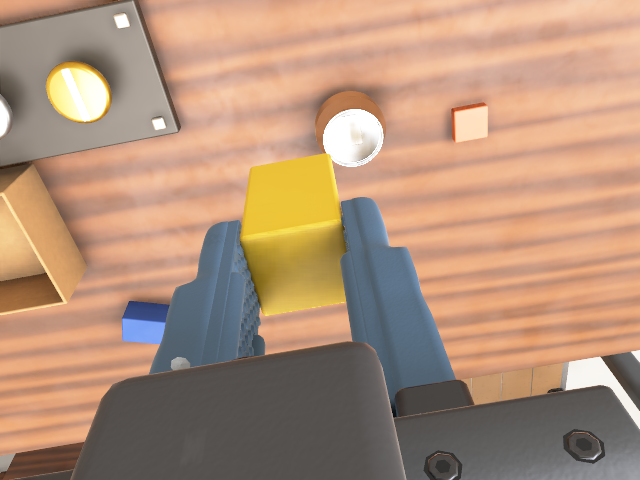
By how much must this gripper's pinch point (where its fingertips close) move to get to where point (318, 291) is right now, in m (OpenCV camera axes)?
(0.006, 0.013, -0.004)

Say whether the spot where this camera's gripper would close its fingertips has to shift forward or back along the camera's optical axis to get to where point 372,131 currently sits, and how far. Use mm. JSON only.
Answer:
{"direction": "forward", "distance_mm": 228}

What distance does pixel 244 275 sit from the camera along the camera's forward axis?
14.0 cm

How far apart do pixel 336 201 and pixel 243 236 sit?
0.03 m

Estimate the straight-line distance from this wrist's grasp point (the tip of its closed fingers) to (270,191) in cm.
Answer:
2.1

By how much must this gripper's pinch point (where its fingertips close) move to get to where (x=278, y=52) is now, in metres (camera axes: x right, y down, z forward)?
(-0.025, -0.146, 0.231)

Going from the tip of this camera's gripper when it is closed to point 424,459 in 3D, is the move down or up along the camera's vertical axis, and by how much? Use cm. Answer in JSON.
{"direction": "down", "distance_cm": 2.6}

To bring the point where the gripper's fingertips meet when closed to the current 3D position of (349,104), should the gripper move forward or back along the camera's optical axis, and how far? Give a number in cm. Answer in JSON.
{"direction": "forward", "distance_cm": 22.1}

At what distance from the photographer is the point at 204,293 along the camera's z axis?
0.12m

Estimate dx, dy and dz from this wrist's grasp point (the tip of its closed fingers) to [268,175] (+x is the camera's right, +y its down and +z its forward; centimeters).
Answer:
(-1.1, -2.5, 1.7)

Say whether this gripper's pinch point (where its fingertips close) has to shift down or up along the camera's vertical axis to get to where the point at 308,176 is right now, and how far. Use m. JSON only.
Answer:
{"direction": "up", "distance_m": 0.024}

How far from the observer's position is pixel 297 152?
1.423ft

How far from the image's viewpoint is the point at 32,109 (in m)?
0.39

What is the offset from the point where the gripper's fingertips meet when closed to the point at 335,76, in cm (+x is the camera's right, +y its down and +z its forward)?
(1.9, -13.2, 24.3)

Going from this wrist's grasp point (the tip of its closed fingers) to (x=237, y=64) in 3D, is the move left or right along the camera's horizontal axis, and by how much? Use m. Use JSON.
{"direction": "left", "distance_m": 0.057}

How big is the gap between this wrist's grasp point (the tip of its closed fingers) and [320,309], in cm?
37.7

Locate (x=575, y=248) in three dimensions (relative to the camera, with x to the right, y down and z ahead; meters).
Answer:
(0.255, 0.008, 0.505)

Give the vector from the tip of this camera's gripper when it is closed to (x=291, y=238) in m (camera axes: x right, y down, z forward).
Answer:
(-0.001, -0.003, -0.015)

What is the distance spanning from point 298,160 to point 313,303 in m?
0.05

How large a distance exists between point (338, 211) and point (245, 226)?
27mm
